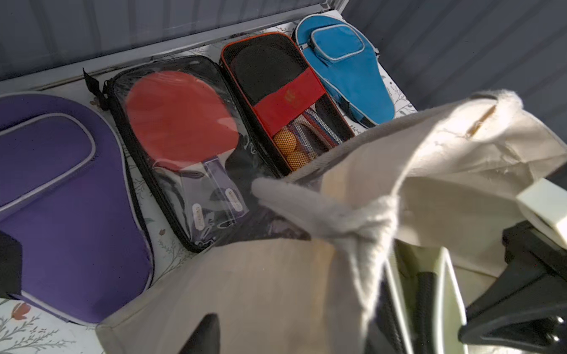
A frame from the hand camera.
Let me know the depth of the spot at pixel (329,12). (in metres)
0.708 metres

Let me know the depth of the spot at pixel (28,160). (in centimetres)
32.3 centimetres

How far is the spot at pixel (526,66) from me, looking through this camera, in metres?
0.544 metres

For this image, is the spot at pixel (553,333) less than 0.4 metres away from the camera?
yes

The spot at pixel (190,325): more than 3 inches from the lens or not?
yes

